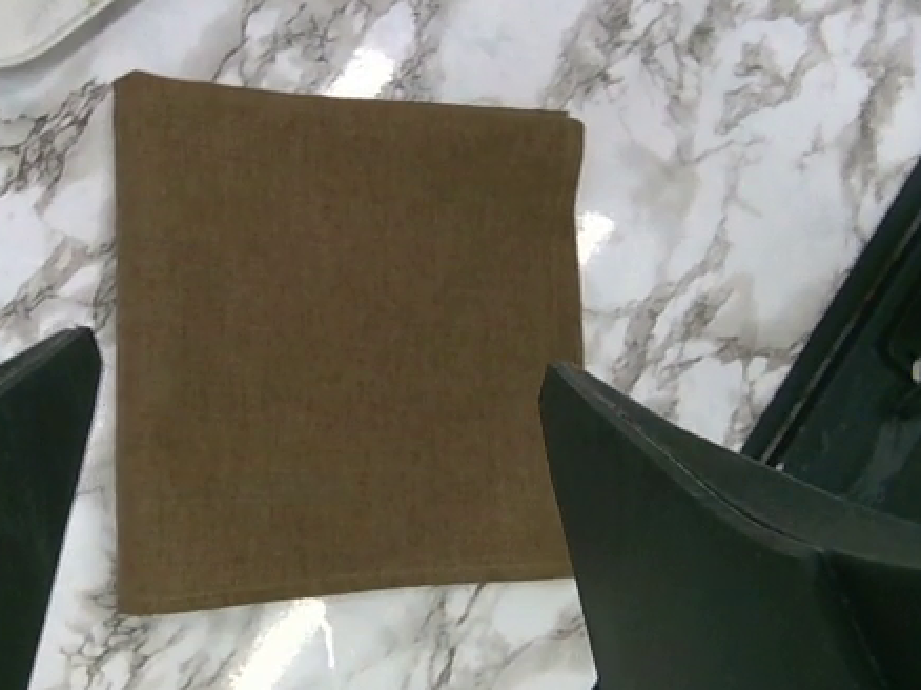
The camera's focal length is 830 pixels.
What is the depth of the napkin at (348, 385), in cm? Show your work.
Real size ≈ 23.8 cm
Edges: (348, 99), (348, 592)
Size in pixels = 592 - 99 = 493 px
Depth = focal length · real size / size in pixels = 830 · 23.8 / 493 = 40.1 cm
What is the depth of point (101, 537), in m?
0.37
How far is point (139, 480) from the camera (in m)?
0.36
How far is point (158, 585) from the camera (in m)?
0.35
